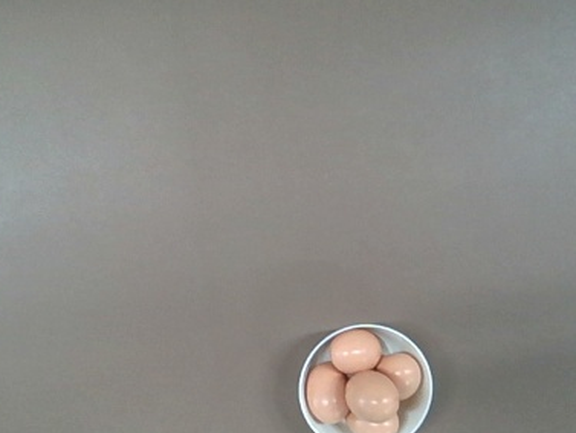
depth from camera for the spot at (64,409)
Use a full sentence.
The camera sees the spot at (64,409) at a depth of 21.7in.

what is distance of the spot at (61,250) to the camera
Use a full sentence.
The distance from the camera to the spot at (61,250) comes out to 21.6in.

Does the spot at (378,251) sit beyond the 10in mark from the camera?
Yes

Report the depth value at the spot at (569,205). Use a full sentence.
From the lens, the spot at (569,205) is about 22.5in away.

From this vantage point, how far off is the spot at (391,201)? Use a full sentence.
The z-distance from the camera to the spot at (391,201) is 22.2in.

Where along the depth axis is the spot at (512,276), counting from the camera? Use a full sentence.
The camera is separated from the spot at (512,276) by 22.5in.

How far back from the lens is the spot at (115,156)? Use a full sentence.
The spot at (115,156) sits 21.6in from the camera.

